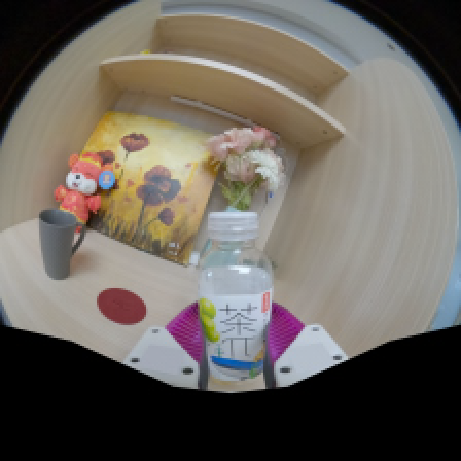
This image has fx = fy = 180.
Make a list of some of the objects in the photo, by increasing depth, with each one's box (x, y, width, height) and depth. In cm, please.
dark red round coaster: [97, 288, 49, 37], 23.0 cm
pink flower bouquet: [206, 128, 80, 82], 39.8 cm
yellow flower painting: [82, 111, 134, 154], 47.5 cm

